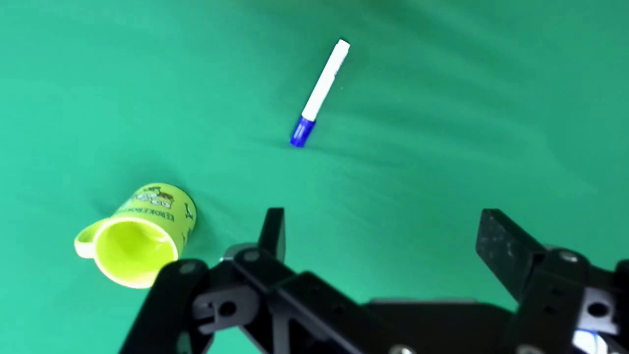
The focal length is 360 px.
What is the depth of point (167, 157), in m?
0.44
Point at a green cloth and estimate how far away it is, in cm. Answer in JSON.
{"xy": [156, 87], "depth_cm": 41.2}
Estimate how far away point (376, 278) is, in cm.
53.5
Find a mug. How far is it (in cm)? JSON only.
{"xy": [134, 241], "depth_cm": 44.6}
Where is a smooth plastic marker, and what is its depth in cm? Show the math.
Position in the image: (304, 127)
Edge pixels: (295, 146), (344, 41)
Size in the image = sqrt((344 - 295)**2 + (146 - 41)**2) = 116 px
True size ~ 13.2 cm
Depth = focal length * true size / size in the image = 360 * 13.2 / 116 = 41.0 cm
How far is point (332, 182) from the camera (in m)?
0.47
